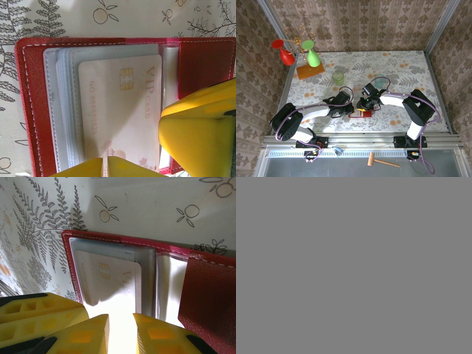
Input: In the hand cam, gripper up or down to aim squarely at the pale pink card at x=115, y=112?
1) up 2) down
Output: 1
Input: In the hand cam, gripper up or down to aim squarely at the flat red folding wallet at x=29, y=107?
1) up 2) down
Output: 1
Input: Distance from the jaw tips to the pale pink card at x=115, y=112 along the approach axis, in inches?
Output: 0.6 inches.
